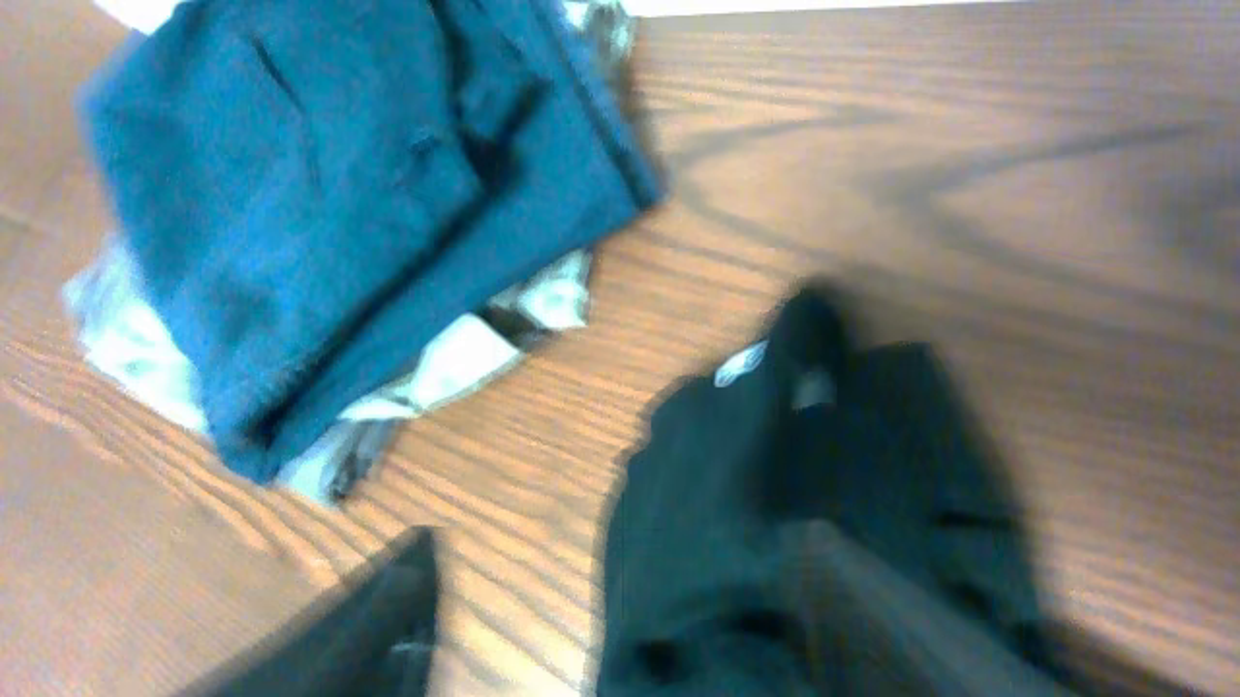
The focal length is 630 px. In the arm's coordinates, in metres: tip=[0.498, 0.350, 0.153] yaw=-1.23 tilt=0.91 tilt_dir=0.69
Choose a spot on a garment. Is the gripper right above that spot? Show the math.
Garment: pixel (295, 181)
Going straight down, the gripper lands at: (736, 593)
Offset right in the image ≈ -0.191 m
Offset up in the image ≈ 0.180 m
Image right, in the arm's axes = (cos(yaw), sin(yaw)) = (cos(-1.23), sin(-1.23)) = (0.334, -0.942)
Image up, in the arm's axes = (-sin(yaw), cos(yaw)) = (0.942, 0.334)
Move = offset right * image right + offset up * image up = -0.191 * (0.334, -0.942) + 0.180 * (0.942, 0.334) = (0.106, 0.240) m
New position = tip + move = (0.498, 0.350) + (0.106, 0.240) = (0.604, 0.590) m
Distance to move = sqrt(0.106^2 + 0.240^2) = 0.262 m
Lined up (within 0.02 m)? 0.262 >= 0.02, so no
